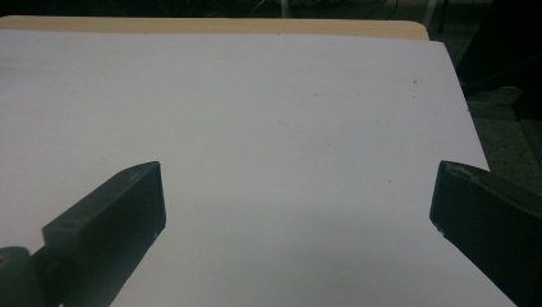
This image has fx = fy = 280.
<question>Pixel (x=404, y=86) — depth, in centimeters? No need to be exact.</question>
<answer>27 centimeters.</answer>
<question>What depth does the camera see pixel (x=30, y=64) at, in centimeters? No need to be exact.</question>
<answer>38 centimeters.</answer>
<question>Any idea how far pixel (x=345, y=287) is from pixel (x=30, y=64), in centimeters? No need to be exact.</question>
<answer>48 centimeters.</answer>
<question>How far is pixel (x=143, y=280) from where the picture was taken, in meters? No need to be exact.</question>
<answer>0.18 meters.</answer>
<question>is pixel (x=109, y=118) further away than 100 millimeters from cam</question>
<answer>Yes.</answer>
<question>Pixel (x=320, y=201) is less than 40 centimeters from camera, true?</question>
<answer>Yes.</answer>
